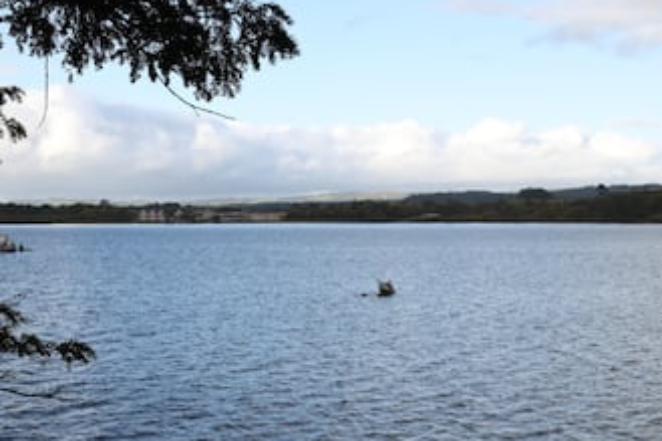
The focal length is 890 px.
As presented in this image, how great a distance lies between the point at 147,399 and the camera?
3397 centimetres

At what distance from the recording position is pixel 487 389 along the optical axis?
38385 millimetres

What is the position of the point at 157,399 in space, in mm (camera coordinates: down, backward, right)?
(6845, -34076, -6678)

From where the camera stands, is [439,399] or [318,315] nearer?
[439,399]

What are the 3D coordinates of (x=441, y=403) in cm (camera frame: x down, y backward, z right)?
(676, -3532, 388)

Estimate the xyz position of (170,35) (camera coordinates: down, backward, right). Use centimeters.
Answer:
(-183, -859, -159)

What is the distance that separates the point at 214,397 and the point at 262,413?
324 centimetres

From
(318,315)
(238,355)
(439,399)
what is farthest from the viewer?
(318,315)

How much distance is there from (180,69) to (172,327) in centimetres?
5071

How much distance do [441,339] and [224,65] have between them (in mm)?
46418

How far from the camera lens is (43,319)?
2417 inches

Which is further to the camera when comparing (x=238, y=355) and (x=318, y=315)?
(x=318, y=315)

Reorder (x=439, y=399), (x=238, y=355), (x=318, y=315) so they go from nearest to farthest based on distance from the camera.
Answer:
(x=439, y=399)
(x=238, y=355)
(x=318, y=315)

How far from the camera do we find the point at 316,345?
167ft

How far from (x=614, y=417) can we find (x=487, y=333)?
23204 millimetres

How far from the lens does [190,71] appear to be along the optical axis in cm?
884

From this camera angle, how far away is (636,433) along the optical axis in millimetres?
31296

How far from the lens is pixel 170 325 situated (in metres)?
59.1

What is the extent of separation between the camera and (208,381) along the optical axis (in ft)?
126

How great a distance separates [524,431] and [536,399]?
5682mm

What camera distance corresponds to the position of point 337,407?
111 ft

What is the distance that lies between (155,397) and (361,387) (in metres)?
8.63
